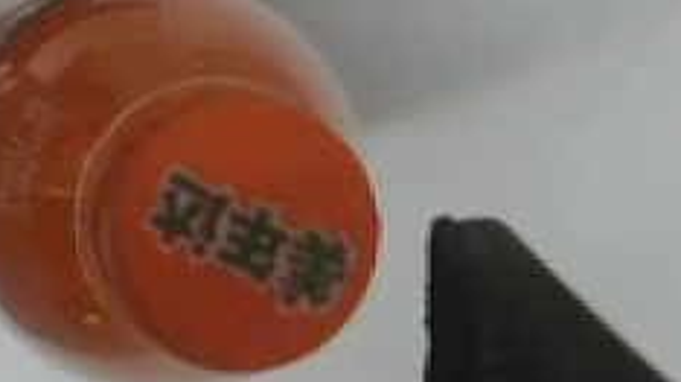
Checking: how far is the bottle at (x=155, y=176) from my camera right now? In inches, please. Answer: Looks like 5.8 in.
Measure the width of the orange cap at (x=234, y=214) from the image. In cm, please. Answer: 3.0 cm or so.
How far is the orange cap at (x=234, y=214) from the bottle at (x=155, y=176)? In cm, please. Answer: It comes to 0.9 cm.
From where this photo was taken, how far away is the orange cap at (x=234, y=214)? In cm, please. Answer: Maybe 14.8 cm.
